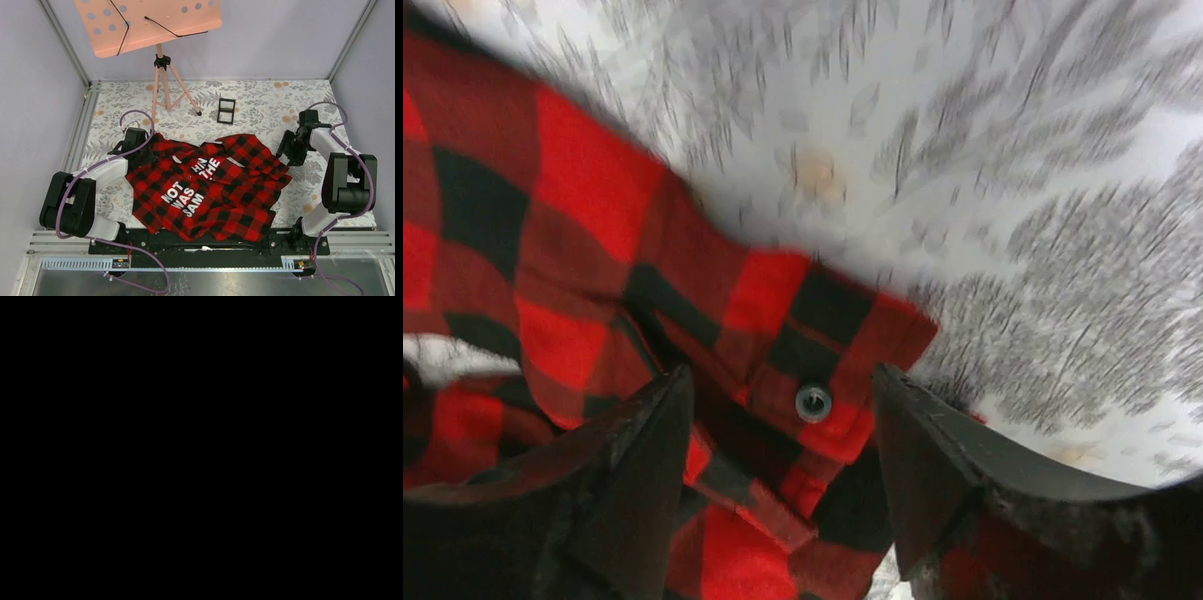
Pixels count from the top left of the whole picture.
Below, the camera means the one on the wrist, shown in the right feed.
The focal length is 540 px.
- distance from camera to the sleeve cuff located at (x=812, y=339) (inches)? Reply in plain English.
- About 6.6 inches.
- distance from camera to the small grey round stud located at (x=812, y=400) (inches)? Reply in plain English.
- About 6.8 inches.
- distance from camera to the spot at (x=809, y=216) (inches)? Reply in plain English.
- About 6.0 inches.
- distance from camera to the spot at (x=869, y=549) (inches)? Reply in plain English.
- About 7.6 inches.
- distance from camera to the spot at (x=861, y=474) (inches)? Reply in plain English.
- About 7.4 inches.
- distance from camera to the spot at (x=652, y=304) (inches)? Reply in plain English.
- About 6.8 inches.
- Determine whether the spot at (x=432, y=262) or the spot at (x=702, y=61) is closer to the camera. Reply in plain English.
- The spot at (x=702, y=61) is closer to the camera.
